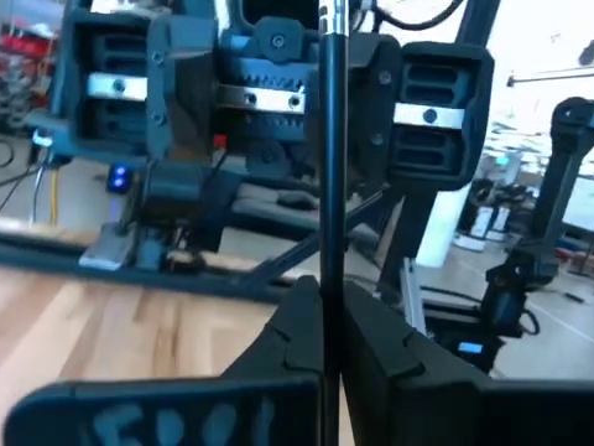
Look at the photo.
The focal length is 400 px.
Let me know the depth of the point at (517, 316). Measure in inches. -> 27.3
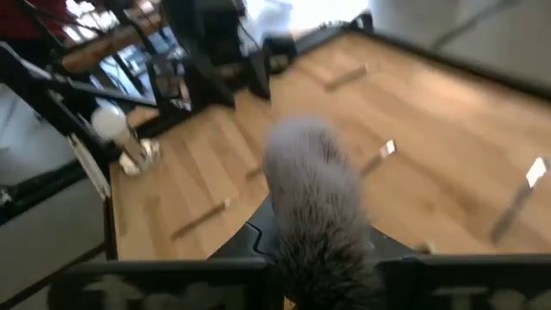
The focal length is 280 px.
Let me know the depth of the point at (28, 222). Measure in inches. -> 76.4
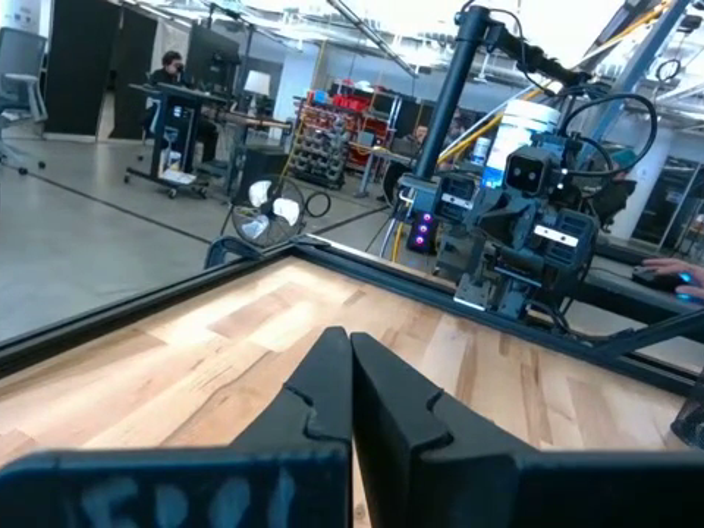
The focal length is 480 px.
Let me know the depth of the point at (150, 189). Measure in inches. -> 116.4
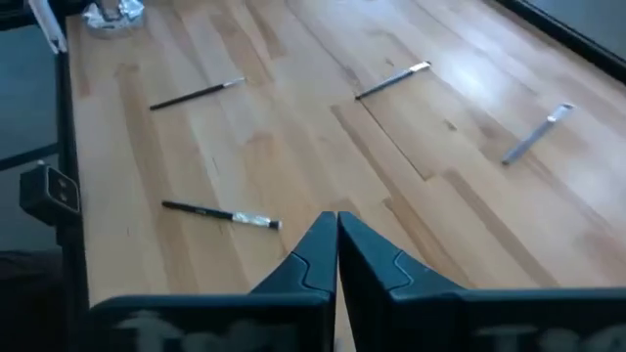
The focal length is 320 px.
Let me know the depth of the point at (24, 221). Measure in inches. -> 13.6
